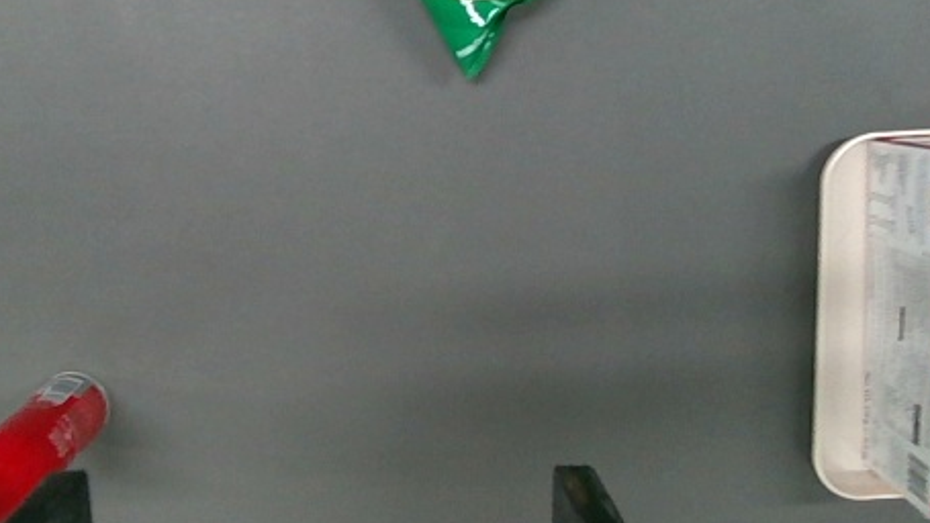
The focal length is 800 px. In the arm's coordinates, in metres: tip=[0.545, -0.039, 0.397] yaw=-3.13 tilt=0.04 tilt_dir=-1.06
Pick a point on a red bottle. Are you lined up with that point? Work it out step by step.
Red bottle: at (11, 468)
Spot straight below the gripper: (365, 220)
Error right in the image ~ -0.199 m
Error up in the image ~ -0.124 m
Image right, in the arm's axes = (cos(yaw), sin(yaw)) = (cos(-3.13), sin(-3.13)) = (-1.000, -0.012)
Image up, in the arm's axes = (-sin(yaw), cos(yaw)) = (0.012, -1.000)
Move = error right * image right + error up * image up = -0.199 * (-1.000, -0.012) + (-0.124) * (0.012, -1.000) = (0.198, 0.126) m
Goal = tip + move = (0.545, -0.039) + (0.198, 0.126) = (0.743, 0.087) m
Length of the move = sqrt(0.198**2 + 0.126**2) = 0.235 m
Lined up (within 0.02 m)? 0.235 >= 0.02, so no
